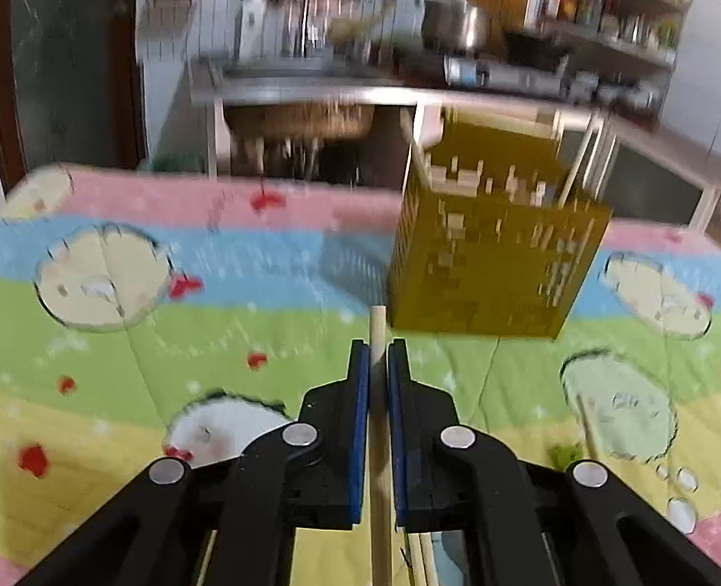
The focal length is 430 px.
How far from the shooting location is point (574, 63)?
1810mm

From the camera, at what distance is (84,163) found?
1341 millimetres

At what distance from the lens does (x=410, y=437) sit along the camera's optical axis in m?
0.081

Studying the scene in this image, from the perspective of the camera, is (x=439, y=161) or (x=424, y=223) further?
(x=439, y=161)

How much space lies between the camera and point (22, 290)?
29.3 cm

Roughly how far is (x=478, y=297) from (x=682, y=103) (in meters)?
2.077

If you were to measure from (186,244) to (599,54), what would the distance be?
2325mm

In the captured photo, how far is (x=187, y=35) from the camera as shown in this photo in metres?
1.195

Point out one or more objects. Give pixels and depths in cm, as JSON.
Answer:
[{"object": "single wooden chopstick", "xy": [378, 533], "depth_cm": 10.5}, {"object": "yellow slotted utensil holder", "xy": [497, 260], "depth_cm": 30.2}, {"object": "cartoon-print quilt", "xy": [102, 360], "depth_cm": 26.9}]

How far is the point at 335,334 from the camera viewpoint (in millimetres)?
329

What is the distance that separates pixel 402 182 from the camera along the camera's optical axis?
125.8 cm

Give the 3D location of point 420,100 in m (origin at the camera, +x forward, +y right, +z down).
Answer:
(1.077, 0.164, -0.524)

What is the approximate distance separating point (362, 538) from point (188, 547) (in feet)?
0.594

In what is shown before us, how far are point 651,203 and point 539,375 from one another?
1469 millimetres

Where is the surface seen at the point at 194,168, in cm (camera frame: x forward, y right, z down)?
(134.5, -57.5, -41.6)

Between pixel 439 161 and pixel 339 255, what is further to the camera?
pixel 339 255

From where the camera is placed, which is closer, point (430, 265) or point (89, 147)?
point (430, 265)

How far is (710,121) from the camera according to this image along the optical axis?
4.491 feet
